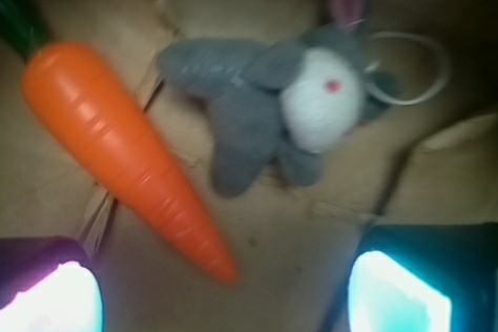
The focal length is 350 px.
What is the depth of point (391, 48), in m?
0.13
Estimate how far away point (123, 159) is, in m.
0.11
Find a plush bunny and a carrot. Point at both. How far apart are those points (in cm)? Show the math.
Plush bunny: at (285, 102), depth ≈ 10.1 cm
Carrot: at (120, 152), depth ≈ 10.6 cm
Offset across the image ≈ 5.1 cm
Depth offset = 10.6 − 10.1 = 0.5 cm
Distance = √(offset across the image² + depth offset²) = √(5.1² + 0.5²) = 5.1 cm
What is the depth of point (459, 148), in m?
0.13
